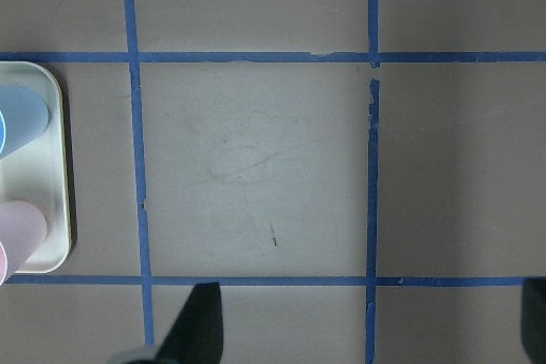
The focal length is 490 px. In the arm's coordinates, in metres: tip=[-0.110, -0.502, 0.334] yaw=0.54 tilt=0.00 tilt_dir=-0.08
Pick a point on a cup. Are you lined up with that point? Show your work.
Cup: at (16, 220)
Going straight down, the gripper lands at: (344, 131)
Error right in the image ≈ -0.316 m
Error up in the image ≈ -0.072 m
Image right, in the arm's axes = (cos(yaw), sin(yaw)) = (cos(0.54), sin(0.54)) = (0.858, 0.514)
Image up, in the arm's axes = (-sin(yaw), cos(yaw)) = (-0.514, 0.858)
Move = error right · image right + error up · image up = -0.316 · (0.858, 0.514) + (-0.072) · (-0.514, 0.858) = (-0.234, -0.224) m
New position = tip + move = (-0.110, -0.502) + (-0.234, -0.224) = (-0.344, -0.726) m
Distance to move = √((-0.234)² + (-0.224)²) = 0.324 m
Lined up (within 0.02 m)? 0.324 ≥ 0.02, so no
